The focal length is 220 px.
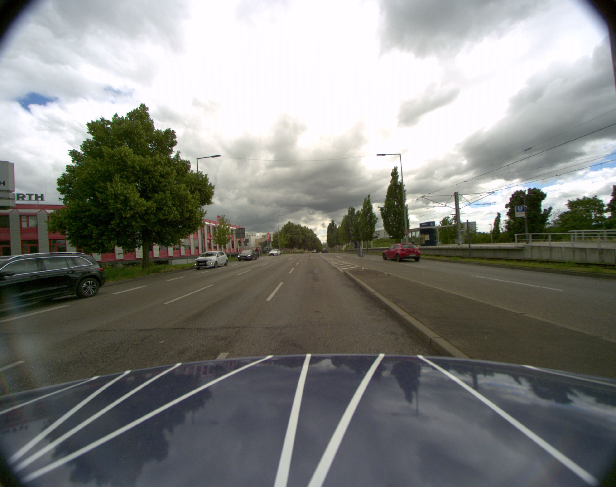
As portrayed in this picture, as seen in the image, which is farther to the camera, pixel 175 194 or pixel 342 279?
pixel 175 194

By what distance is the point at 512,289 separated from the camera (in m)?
7.09

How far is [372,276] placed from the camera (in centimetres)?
975

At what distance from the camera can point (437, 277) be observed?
10054 mm

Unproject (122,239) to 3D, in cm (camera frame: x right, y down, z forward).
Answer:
(-1239, -43, 1436)

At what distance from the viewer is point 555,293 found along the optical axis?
6505 mm

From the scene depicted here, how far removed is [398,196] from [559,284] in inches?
779

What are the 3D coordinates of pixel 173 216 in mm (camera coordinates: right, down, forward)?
(-9070, -1930, 14453)

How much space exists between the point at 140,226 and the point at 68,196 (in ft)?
22.6

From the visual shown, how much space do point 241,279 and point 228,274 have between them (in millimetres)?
2651

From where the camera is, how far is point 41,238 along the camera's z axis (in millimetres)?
25056

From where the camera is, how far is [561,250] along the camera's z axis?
47.1 feet

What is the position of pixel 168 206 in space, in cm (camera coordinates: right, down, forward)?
(-920, -257, 1417)

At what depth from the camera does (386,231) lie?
2677 centimetres

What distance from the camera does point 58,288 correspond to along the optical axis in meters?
6.94

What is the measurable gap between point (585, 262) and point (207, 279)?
2257 centimetres

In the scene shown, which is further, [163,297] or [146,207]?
[146,207]

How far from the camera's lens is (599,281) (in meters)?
7.72

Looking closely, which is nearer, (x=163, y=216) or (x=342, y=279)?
(x=342, y=279)

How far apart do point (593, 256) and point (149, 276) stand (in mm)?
27372

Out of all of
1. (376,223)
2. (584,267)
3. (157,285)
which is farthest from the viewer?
(376,223)

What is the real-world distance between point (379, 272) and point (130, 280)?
14062 millimetres

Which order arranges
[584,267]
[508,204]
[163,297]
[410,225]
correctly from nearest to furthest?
[163,297]
[584,267]
[410,225]
[508,204]
